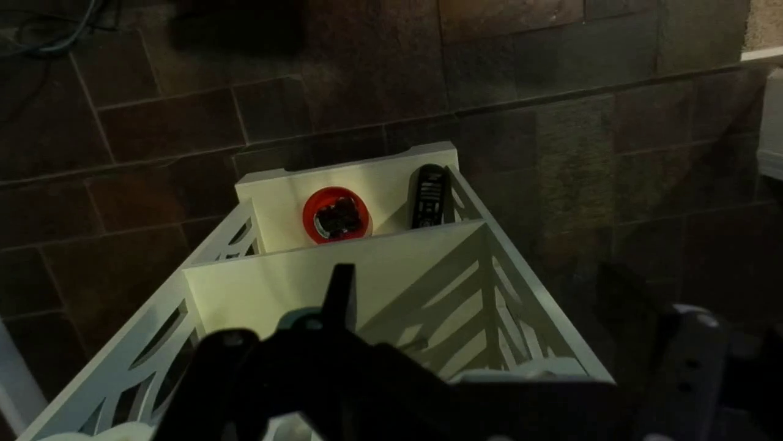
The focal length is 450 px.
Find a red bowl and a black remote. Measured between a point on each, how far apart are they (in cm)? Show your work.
Red bowl: pixel (327, 195), depth ≈ 80.5 cm
Black remote: pixel (433, 188), depth ≈ 82.0 cm
Gap in the image plane ≈ 19.2 cm
Depth gap = 82.0 - 80.5 = 1.5 cm
Straight-line distance = sqrt(gap in the image plane^2 + depth gap^2) = sqrt(19.2^2 + 1.5^2) = 19.3 cm
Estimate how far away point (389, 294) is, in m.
0.57
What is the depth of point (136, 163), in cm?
95.0
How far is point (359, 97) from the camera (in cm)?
97.0
